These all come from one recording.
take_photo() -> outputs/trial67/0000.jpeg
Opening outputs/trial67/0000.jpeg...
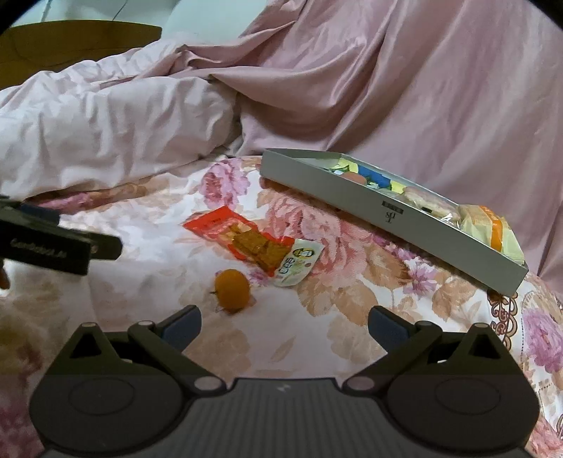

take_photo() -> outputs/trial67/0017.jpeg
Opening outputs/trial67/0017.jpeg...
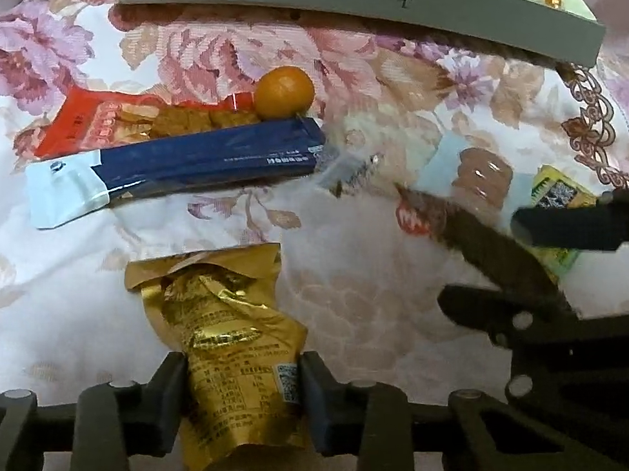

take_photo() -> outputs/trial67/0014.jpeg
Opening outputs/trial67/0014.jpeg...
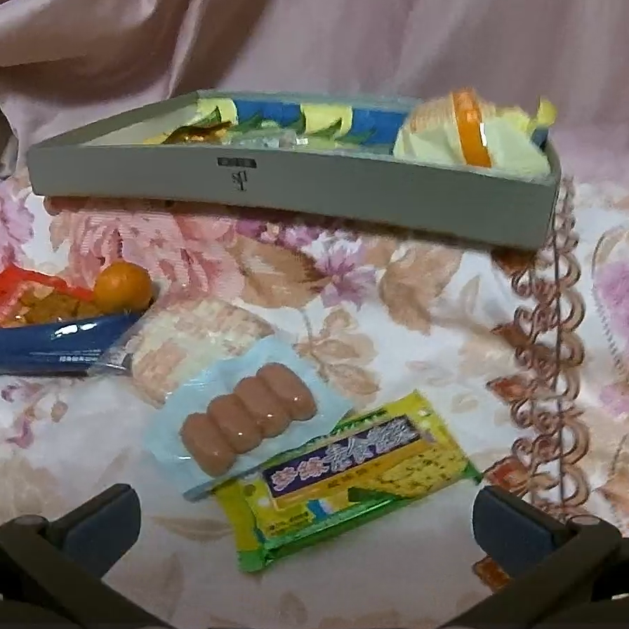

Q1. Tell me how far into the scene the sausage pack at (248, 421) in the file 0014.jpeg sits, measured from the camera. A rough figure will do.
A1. I'd say 9 inches.

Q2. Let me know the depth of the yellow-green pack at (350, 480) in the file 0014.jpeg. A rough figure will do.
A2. The depth is 9 inches.

